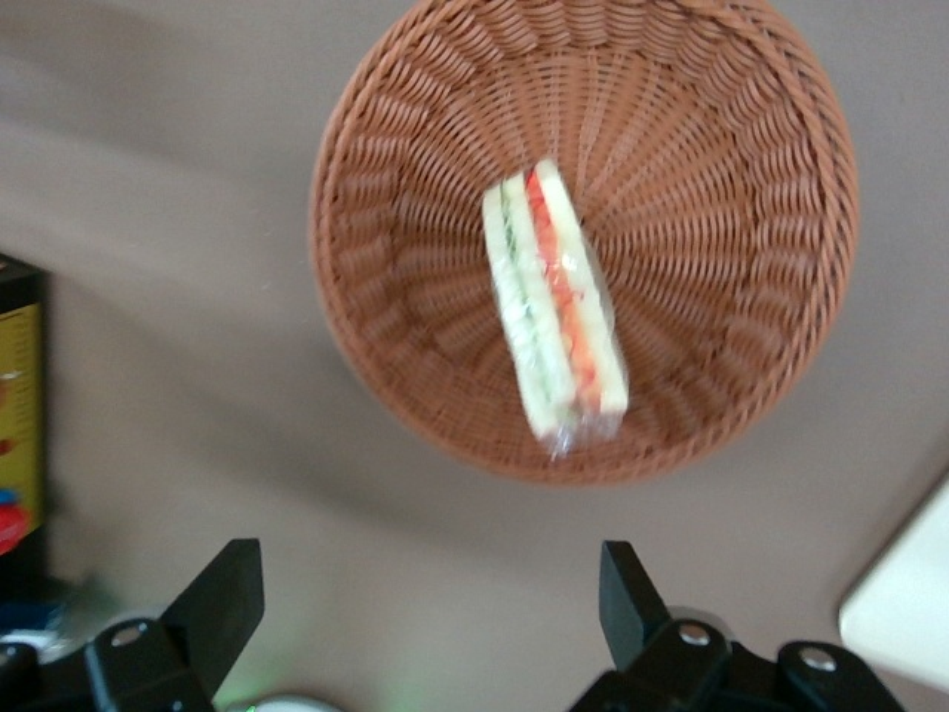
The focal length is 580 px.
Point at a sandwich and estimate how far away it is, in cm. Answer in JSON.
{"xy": [552, 310], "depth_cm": 28.9}
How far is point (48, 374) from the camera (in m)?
0.471
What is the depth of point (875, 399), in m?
0.372
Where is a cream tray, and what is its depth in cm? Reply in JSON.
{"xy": [903, 608], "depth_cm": 42.5}
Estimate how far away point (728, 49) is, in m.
0.277
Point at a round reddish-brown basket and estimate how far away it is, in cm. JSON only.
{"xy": [712, 178], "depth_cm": 32.6}
